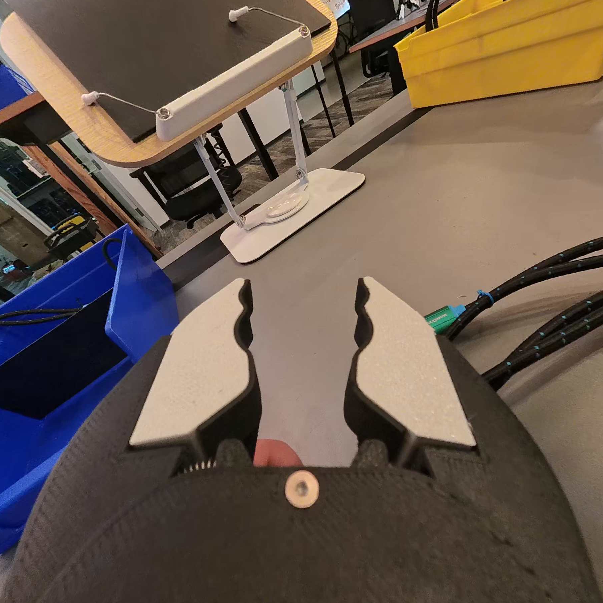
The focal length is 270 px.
What is the direct line distance between the rounded wooden board located at <70, 85> and the point at <550, 273>? -> 18 inches.
From this vantage point, how far off is the yellow bin located at <504, 61>? -> 14 inches.
Of the smooth grey table located at <469, 206> and the white hinged stand located at <292, 210>, which lies nearer to the camera? -> The smooth grey table.
Tell me if the point at <550, 273> is farther away than the rounded wooden board located at <70, 85>. (Y/N) -> N.
Determine the additional camera distance of the point at <298, 182> over the point at <192, 0>. -> 7 inches.
What's the distance from my viewpoint to the glossy blue bin located at <70, 328>? -> 11 inches.
